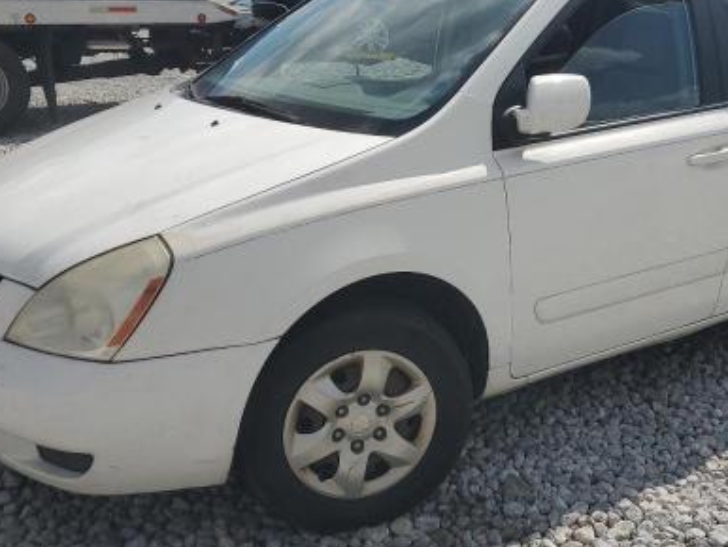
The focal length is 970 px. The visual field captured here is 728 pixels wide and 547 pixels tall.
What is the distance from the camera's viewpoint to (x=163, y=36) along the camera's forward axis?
35.5 feet

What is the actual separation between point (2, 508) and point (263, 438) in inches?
38.9

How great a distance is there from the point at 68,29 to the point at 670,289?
8.14 meters

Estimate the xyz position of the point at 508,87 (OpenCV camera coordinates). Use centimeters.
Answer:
(46, -59, 303)

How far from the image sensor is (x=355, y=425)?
2.88 meters

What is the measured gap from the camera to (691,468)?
10.9 feet

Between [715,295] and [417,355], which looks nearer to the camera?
[417,355]

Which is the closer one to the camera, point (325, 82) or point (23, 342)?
point (23, 342)

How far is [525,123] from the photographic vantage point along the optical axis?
2.94 metres

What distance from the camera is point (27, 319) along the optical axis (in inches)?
103

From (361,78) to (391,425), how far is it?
46.5 inches

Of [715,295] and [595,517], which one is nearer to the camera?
[595,517]

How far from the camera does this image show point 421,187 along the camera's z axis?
285 cm

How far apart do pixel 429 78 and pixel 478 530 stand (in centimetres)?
145

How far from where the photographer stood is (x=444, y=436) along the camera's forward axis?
3.02 m

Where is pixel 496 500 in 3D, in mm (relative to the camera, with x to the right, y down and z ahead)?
(441, 752, 3183)

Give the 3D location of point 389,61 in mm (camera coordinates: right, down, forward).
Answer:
(89, -726, 3303)

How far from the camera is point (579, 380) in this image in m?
3.99

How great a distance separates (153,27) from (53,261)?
860 centimetres

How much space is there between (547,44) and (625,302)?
95 cm

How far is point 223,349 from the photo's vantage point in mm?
2600
